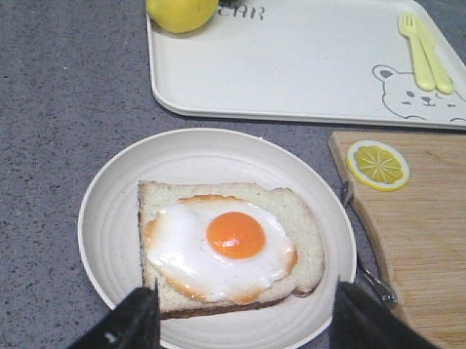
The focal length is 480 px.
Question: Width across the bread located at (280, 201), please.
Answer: Roughly 13.4cm.

